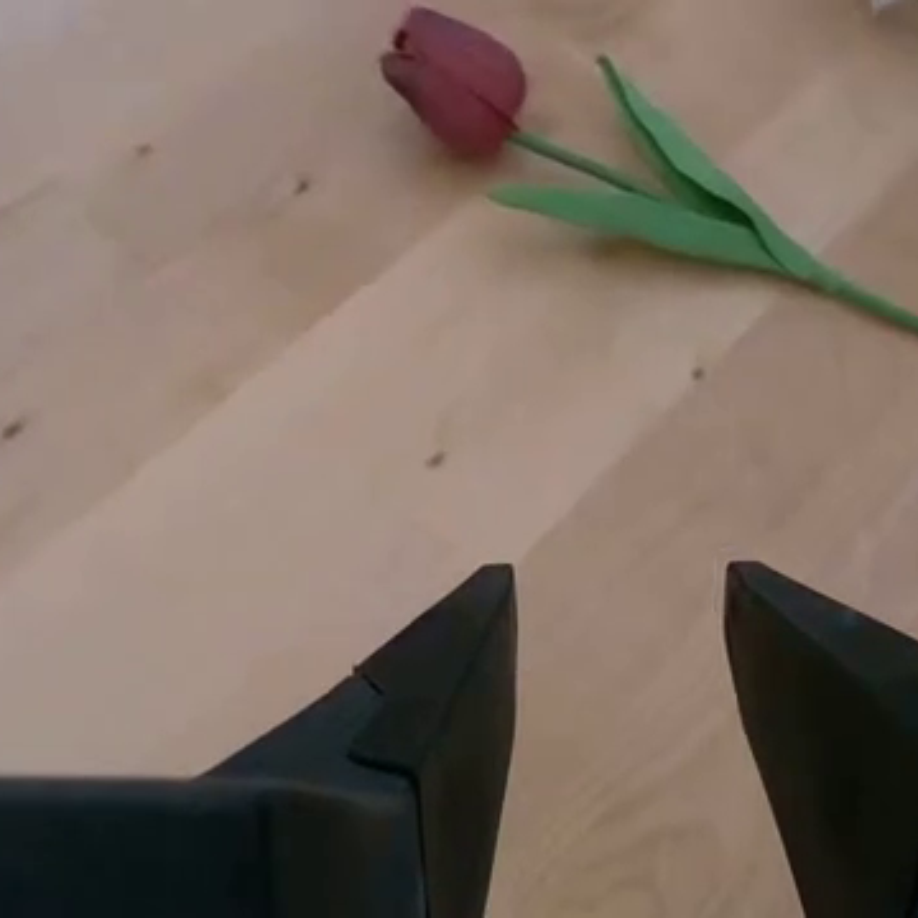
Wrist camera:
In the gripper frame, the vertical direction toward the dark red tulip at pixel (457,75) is up.
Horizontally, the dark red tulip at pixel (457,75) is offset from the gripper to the left.
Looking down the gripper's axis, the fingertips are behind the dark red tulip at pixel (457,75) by 0.18 meters.
